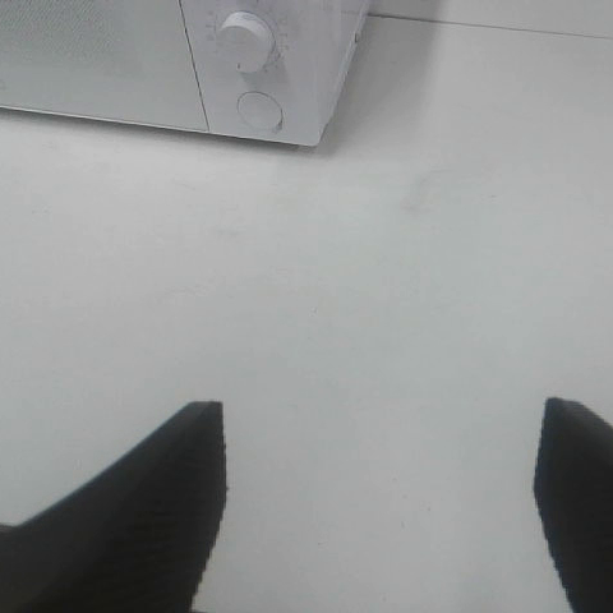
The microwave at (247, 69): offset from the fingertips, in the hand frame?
left 8.4 centimeters, up 5.1 centimeters, forward 37.1 centimeters
